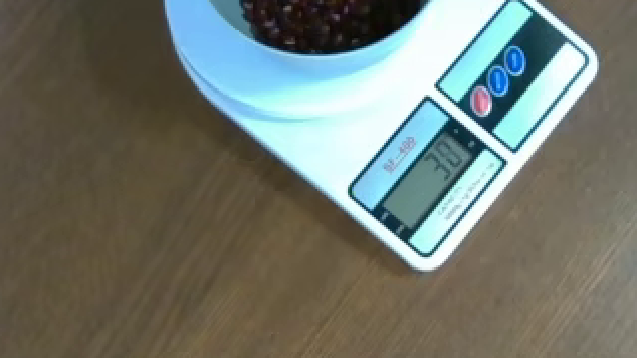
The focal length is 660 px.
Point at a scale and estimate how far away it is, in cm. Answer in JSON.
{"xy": [408, 133], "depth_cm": 34.2}
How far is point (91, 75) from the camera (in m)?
0.376
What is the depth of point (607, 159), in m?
0.359
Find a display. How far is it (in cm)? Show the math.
Location: (445, 161)
Edge pixels: (396, 218), (459, 143)
Size in pixels = sqrt((459 - 396)**2 + (218 - 143)**2) = 98 px
Physical size ~ 5.2 cm
Distance from the camera = focal length * physical size / size in pixels = 660 * 5.2 / 98 = 35.0 cm
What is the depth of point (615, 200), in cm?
35.5
